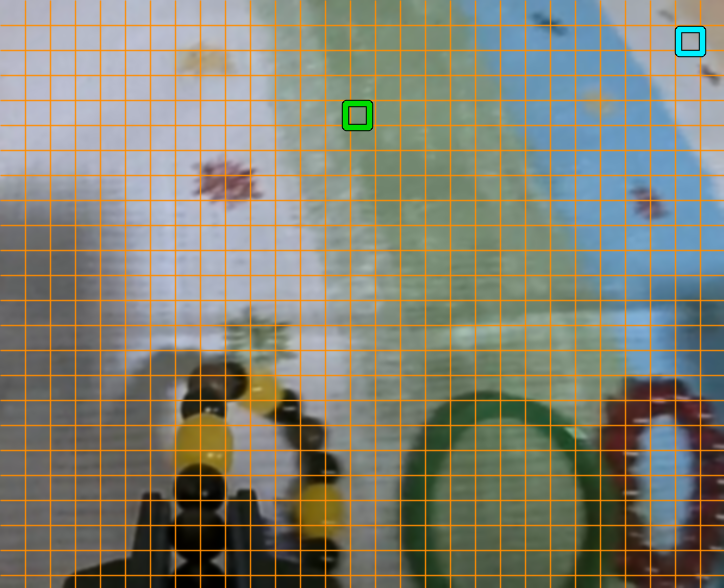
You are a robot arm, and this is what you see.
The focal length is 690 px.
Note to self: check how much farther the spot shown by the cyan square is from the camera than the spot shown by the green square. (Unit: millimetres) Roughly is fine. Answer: Approximately 160 millimeters.
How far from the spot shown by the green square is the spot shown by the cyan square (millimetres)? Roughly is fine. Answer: Approximately 306 millimeters.
